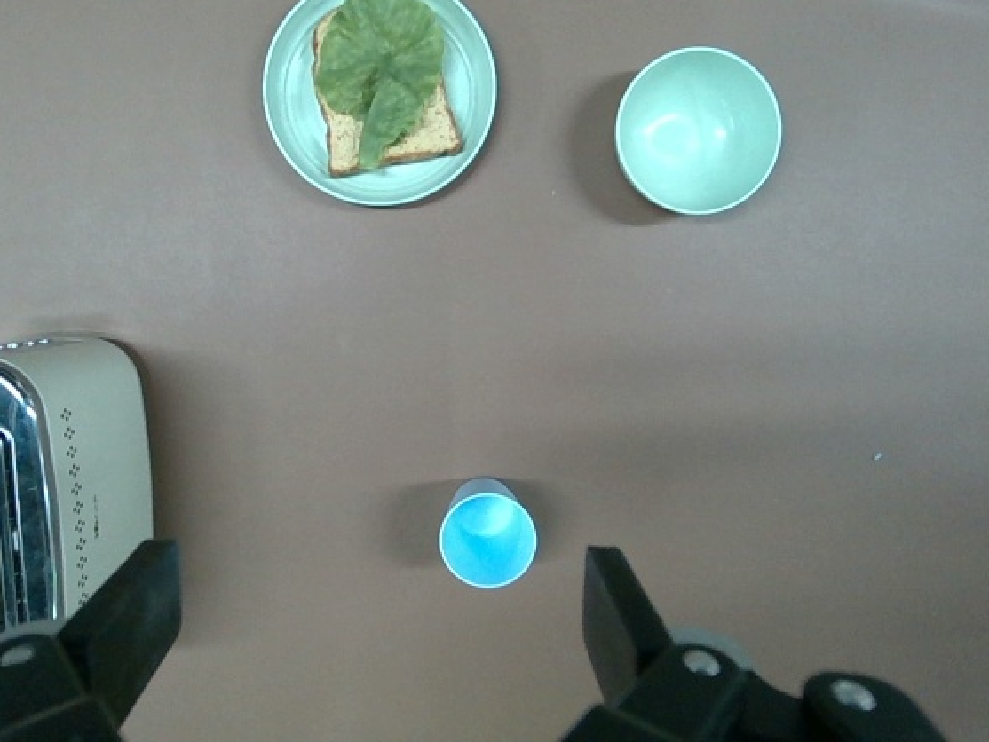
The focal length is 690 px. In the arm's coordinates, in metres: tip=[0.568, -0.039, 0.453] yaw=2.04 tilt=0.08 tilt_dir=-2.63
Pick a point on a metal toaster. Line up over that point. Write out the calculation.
Metal toaster: pixel (20, 439)
Where the gripper would land: (418, 386)
Error right in the image ≈ -0.259 m
Error up in the image ≈ -0.013 m
Image right, in the arm's axes = (cos(yaw), sin(yaw)) = (cos(2.04), sin(2.04)) = (-0.452, 0.892)
Image up, in the arm's axes = (-sin(yaw), cos(yaw)) = (-0.892, -0.452)
Move = error right × image right + error up × image up = -0.259 × (-0.452, 0.892) + (-0.013) × (-0.892, -0.452) = (0.129, -0.225) m
Target = tip + move = (0.568, -0.039) + (0.129, -0.225) = (0.697, -0.264) m
Length of the move = √(0.129² + (-0.225)²) = 0.259 m
Lined up before the move (within 0.02 m)? 0.259 ≥ 0.02, so no
